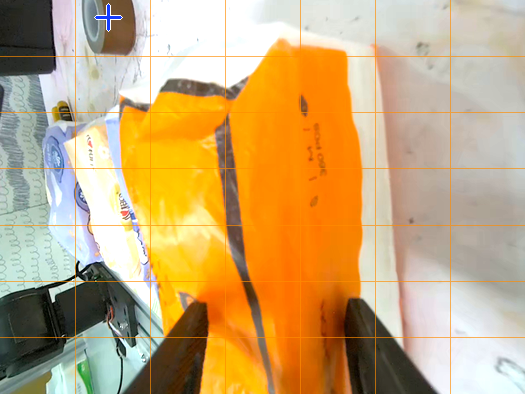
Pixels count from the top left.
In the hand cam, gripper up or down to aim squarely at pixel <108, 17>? up
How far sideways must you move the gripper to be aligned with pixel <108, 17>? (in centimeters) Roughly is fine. left: 14
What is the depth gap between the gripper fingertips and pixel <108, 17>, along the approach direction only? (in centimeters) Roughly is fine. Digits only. 19
